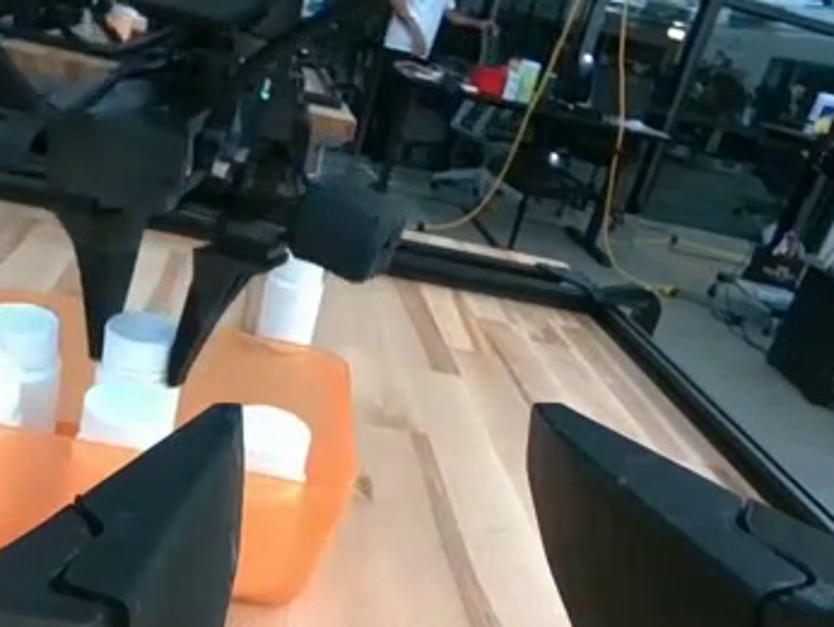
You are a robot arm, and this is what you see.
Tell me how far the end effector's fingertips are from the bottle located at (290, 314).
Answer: Approximately 44.3 cm
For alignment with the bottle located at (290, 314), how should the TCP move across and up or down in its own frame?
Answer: Left: 3.8 cm and down: 13.8 cm
